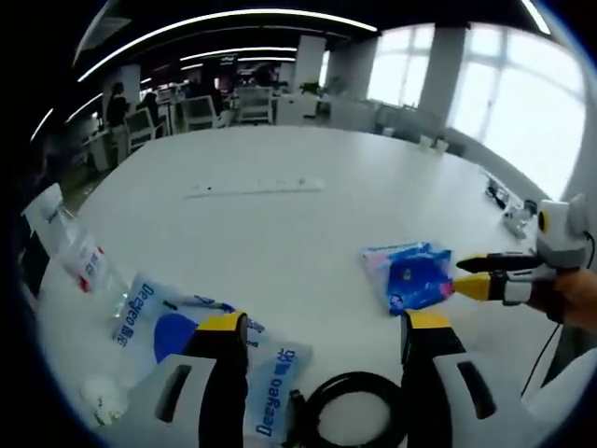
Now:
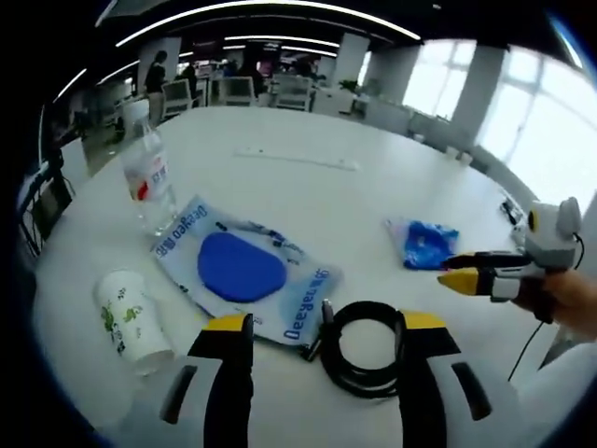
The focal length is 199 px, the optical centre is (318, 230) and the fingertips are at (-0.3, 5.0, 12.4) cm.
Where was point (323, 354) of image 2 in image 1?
[303, 441]
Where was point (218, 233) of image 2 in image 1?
[168, 315]
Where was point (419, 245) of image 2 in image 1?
[405, 279]
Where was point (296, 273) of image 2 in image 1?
[256, 357]
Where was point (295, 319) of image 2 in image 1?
[264, 413]
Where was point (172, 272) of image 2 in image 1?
[135, 363]
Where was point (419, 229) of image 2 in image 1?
[402, 262]
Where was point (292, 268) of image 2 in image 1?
[251, 350]
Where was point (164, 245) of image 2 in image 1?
[123, 333]
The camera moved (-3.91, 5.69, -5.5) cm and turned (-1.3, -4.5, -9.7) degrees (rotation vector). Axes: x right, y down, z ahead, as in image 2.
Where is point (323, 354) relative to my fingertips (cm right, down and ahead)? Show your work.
In image 1: (303, 441)
Lens distortion: too large to triangulate
Depth by eye: about 15.5 cm
Right of the camera: about 0.5 cm
Down from the camera: about 11.2 cm
Offset = (right, down, depth) - fingertips = (0.5, 11.2, 15.5) - (-0.3, 5.0, 12.4) = (0.8, 6.2, 3.1) cm
Would closing now pinch that exact spot? no
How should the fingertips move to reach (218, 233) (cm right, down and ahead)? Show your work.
In image 1: (168, 315)
Lens distortion: too large to triangulate
Depth by eye: about 22.3 cm
Right of the camera: about -12.2 cm
Down from the camera: about 0.4 cm
Offset = (right, down, depth) - fingertips = (-12.2, 0.4, 22.3) - (-0.3, 5.0, 12.4) = (-11.9, -4.6, 9.9) cm
Would closing now pinch that exact spot? no
